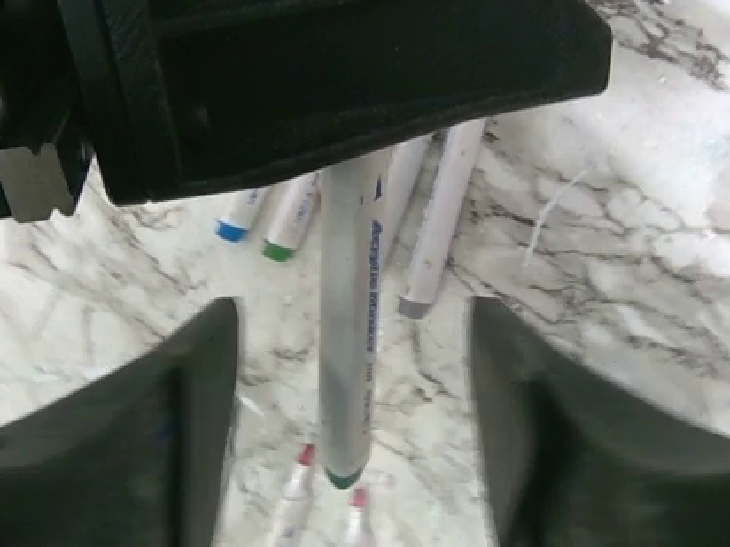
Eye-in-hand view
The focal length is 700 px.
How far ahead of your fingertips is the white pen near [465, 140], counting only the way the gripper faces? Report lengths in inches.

roughly 3.8 inches

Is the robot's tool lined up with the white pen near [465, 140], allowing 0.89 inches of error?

nope

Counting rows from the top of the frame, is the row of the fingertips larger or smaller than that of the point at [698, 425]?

smaller

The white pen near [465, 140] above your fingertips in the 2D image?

yep

